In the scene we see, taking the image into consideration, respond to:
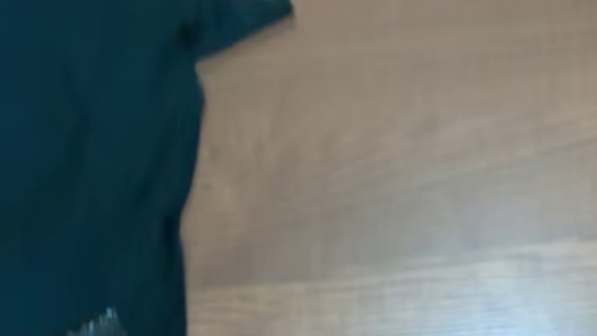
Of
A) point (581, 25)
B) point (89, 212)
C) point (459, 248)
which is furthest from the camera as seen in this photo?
point (581, 25)

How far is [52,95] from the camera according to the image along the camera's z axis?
0.516m

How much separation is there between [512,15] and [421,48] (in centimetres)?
10.2

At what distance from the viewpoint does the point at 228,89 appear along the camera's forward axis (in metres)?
0.522

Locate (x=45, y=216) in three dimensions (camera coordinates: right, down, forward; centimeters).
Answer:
(-17.4, 3.3, 44.4)

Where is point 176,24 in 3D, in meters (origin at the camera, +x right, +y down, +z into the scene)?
(-0.104, -0.127, 0.528)

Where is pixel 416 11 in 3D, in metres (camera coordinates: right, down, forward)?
(0.116, -0.153, 0.550)

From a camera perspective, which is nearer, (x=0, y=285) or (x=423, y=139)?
(x=0, y=285)

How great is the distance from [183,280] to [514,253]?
0.765 ft

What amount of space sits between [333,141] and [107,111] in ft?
0.606

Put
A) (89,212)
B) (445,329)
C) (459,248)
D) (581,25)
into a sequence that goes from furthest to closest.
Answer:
1. (581,25)
2. (89,212)
3. (459,248)
4. (445,329)

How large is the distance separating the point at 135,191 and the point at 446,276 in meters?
0.232

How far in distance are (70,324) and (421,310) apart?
8.83 inches

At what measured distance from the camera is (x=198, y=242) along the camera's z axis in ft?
1.447

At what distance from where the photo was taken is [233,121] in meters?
0.501

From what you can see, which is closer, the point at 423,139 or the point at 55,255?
the point at 55,255

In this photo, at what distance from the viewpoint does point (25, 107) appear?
50.8 cm

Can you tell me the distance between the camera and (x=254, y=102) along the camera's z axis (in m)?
0.510

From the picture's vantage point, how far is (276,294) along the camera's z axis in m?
0.410

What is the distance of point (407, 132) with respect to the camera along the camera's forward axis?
47.0 centimetres

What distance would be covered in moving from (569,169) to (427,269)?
0.143 m

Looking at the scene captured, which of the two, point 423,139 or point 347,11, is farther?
point 347,11

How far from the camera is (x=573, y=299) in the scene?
37.3 cm
